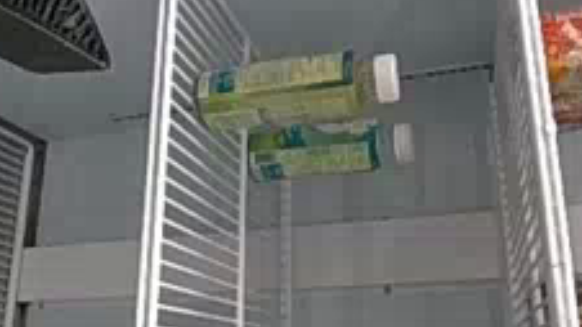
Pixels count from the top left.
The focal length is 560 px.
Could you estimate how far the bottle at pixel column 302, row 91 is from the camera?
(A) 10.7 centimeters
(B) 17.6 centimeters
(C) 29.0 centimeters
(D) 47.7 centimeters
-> (D) 47.7 centimeters
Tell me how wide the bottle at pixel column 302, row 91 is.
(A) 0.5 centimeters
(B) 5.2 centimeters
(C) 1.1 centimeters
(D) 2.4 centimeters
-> (B) 5.2 centimeters
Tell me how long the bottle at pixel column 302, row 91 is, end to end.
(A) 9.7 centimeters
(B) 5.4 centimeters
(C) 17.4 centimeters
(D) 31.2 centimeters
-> (C) 17.4 centimeters
